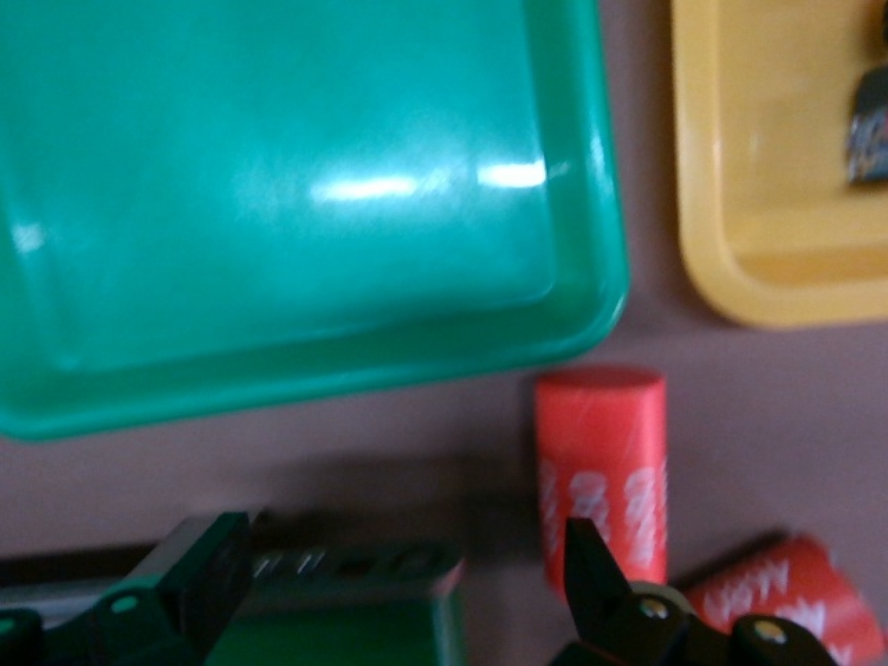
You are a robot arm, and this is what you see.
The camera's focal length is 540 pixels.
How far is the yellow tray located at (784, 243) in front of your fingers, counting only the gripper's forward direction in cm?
~5.3 cm
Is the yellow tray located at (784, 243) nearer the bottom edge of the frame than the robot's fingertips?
no
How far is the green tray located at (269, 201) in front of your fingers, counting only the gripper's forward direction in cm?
~5.9 cm
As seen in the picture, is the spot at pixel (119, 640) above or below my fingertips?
below
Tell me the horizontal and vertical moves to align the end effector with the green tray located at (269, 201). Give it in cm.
left by 5.8 cm / up by 10.6 cm
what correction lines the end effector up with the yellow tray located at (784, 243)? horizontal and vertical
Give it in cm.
right by 14.3 cm / up by 9.0 cm
